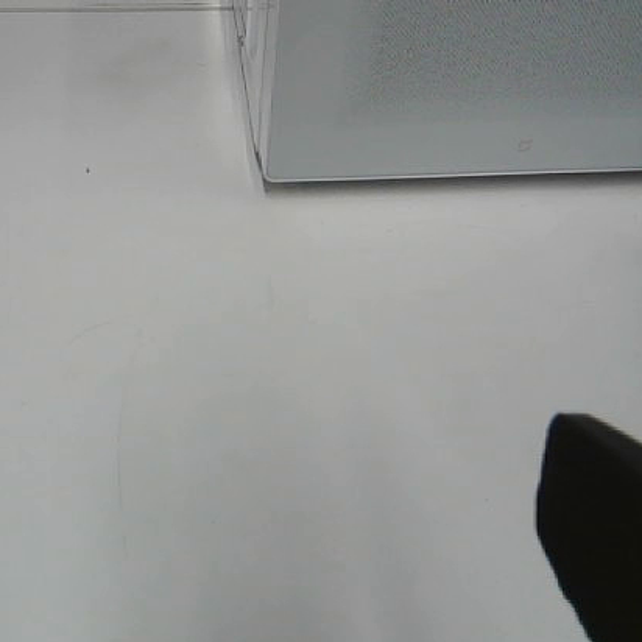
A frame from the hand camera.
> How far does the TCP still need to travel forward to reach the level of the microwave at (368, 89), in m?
0.425
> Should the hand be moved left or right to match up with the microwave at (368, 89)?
right
